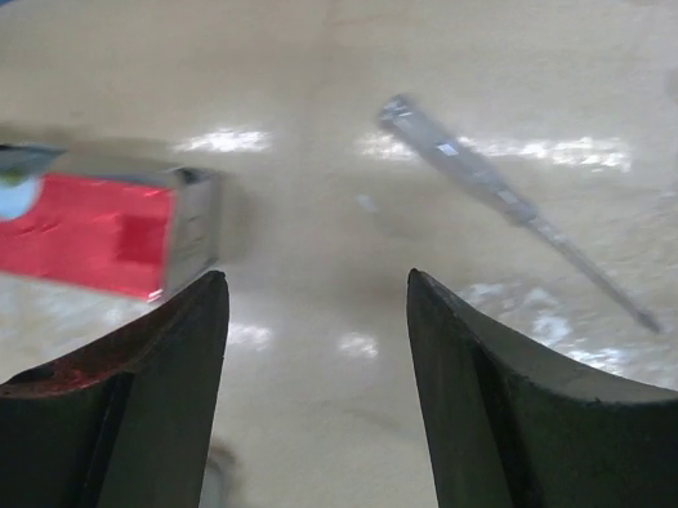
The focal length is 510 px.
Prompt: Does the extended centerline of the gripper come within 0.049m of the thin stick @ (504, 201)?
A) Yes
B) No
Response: B)

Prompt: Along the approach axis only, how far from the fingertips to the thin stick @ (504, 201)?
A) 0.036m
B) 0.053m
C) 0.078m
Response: B)

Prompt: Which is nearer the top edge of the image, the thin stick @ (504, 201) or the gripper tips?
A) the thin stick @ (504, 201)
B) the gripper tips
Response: A)

